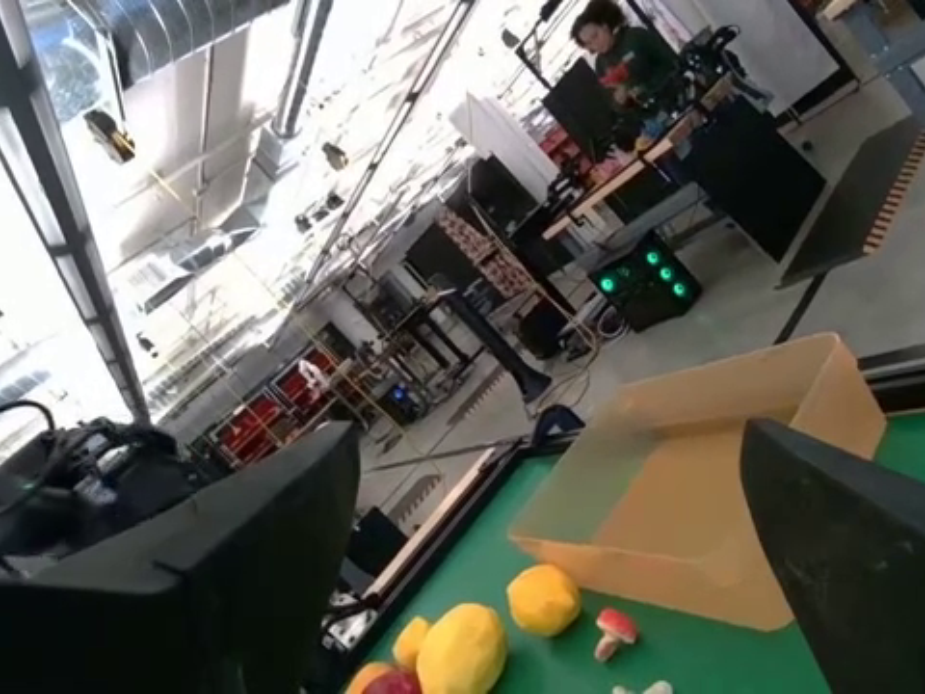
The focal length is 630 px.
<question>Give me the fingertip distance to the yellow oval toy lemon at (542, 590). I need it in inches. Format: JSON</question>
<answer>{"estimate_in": 16.2}</answer>
